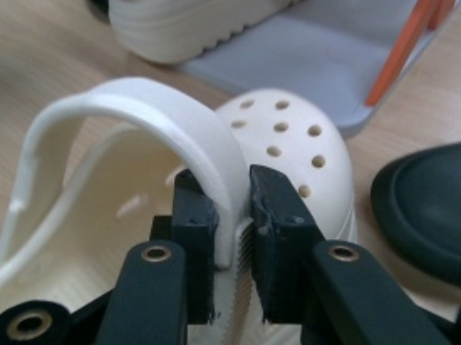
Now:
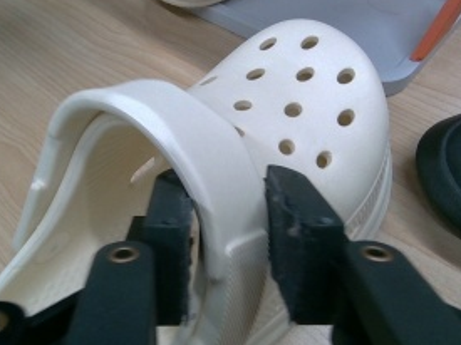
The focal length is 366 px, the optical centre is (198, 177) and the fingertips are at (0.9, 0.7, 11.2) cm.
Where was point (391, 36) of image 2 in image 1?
[346, 84]
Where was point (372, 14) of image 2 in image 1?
[329, 65]
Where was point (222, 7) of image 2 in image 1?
[197, 61]
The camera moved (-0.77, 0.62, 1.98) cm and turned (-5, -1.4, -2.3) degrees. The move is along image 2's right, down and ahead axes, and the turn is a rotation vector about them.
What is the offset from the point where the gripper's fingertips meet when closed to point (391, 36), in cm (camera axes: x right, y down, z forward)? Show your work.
In image 1: (346, 84)
Lens distortion: small
With the camera's turn undone = (346, 84) rotated by (5, 1.4, 2.3) degrees = (365, 54)
Disparity in x = 365 - 391 = -26 px
Pixels from centre = 365 - 198 = 167 px
Depth = (focal length * move right - pixels from centre * move ahead) / disparity = (366 * (-0.77) - 167 * 1.98) / (-26) = (-281.82 - 330.66) / (-26) = -612.48 / (-26) = 23.6 cm
Right of the camera ≈ 12.6 cm
Down from the camera ≈ -9.2 cm
From the fingertips = (right, down, depth) - fingertips = (12.6, -9.2, 23.6) - (0.9, 0.7, 11.2) = (11.7, -9.9, 12.4) cm
Between the fingers? no
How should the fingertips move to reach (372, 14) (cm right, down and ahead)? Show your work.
In image 1: (329, 65)
Lens distortion: small, but the point shifts too little to triangulate reliably
Depth by eye ≈ 25.3 cm
Right of the camera ≈ 12.2 cm
Down from the camera ≈ -11.4 cm
From the fingertips = (right, down, depth) - fingertips = (12.2, -11.4, 25.3) - (0.9, 0.7, 11.2) = (11.3, -12.1, 14.1) cm
Between the fingers? no
